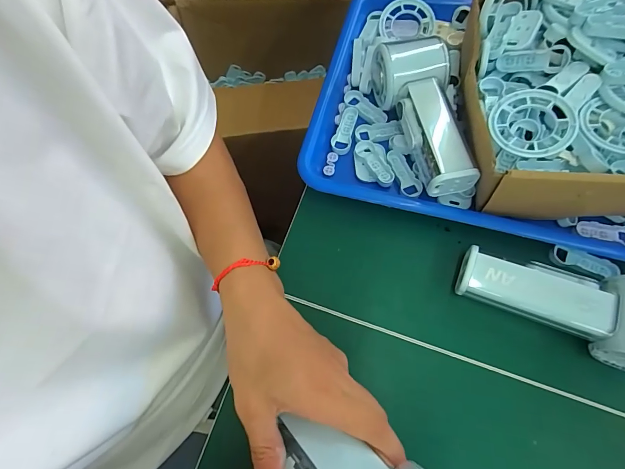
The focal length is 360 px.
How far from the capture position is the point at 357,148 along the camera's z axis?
0.334 m

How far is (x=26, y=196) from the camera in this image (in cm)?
16.0

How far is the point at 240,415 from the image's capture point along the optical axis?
0.217 meters

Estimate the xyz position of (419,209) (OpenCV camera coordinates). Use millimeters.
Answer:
(89, -21, 295)

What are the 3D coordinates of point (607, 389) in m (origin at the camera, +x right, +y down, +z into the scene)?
(0.218, 0.115, 0.263)

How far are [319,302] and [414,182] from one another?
0.139 m

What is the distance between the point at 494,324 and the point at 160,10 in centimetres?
34.5

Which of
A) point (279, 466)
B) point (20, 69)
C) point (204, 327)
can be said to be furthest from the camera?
point (204, 327)

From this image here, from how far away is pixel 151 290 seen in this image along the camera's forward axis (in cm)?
23.9

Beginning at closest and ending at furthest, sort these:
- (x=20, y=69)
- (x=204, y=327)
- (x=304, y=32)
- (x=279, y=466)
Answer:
(x=20, y=69), (x=279, y=466), (x=204, y=327), (x=304, y=32)

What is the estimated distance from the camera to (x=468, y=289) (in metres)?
0.278

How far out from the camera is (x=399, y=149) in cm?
33.1

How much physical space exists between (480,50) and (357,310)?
0.234m

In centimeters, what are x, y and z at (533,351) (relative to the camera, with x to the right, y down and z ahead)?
(17.1, 9.1, 27.6)

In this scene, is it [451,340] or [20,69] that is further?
[451,340]

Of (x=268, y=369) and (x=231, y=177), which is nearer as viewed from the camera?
(x=268, y=369)

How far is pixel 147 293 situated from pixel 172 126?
0.396ft

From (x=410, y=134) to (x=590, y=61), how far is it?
0.138 meters

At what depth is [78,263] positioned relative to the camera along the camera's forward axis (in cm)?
19.0

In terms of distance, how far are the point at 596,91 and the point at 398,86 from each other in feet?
0.480

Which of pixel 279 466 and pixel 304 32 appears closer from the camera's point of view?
pixel 279 466

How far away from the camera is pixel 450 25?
1.226 feet

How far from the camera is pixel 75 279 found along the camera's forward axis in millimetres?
190
